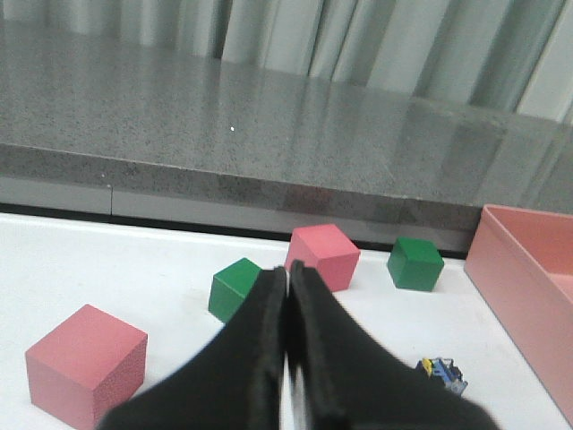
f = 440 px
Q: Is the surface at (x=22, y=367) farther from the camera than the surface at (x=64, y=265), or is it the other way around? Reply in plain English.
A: The surface at (x=64, y=265), I'd say.
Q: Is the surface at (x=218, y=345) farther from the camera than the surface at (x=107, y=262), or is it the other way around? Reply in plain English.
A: The surface at (x=107, y=262), I'd say.
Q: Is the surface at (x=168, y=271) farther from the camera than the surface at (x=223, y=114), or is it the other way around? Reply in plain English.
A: The surface at (x=223, y=114), I'd say.
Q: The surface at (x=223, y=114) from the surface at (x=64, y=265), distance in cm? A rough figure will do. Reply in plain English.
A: Roughly 35 cm in a straight line.
